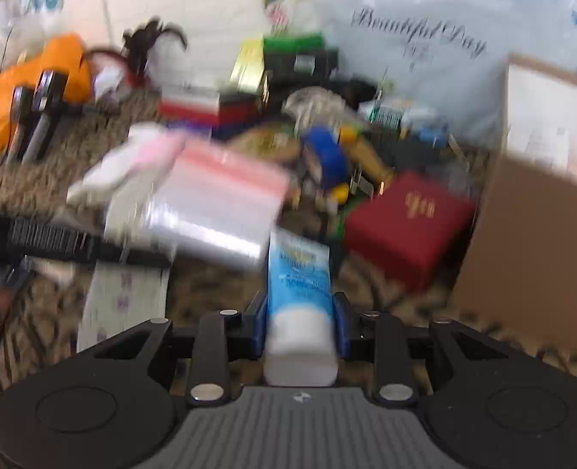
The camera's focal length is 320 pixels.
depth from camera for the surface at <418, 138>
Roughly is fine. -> 30 cm
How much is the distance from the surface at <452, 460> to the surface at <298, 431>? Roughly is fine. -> 3 cm
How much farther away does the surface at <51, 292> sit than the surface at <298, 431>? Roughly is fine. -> 19 cm
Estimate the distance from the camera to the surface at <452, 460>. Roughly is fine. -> 4 cm
